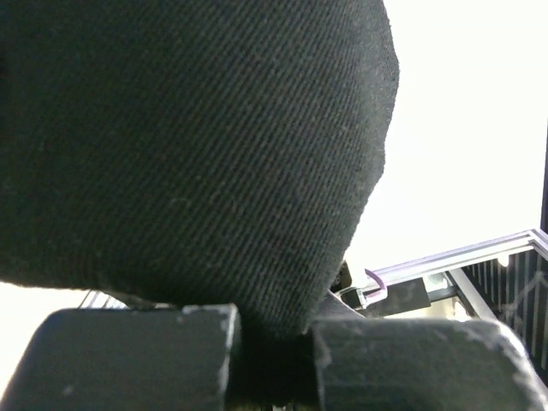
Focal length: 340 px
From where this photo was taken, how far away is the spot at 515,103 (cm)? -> About 62.6 cm from the camera.
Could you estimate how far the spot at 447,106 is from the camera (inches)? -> Close to 24.4 in.
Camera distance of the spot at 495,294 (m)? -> I'd say 4.592 m.
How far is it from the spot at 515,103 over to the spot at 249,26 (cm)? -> Estimated: 73.9 cm.
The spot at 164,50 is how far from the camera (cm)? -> It's about 6.3 cm away.
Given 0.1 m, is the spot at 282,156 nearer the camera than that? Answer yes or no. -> Yes.
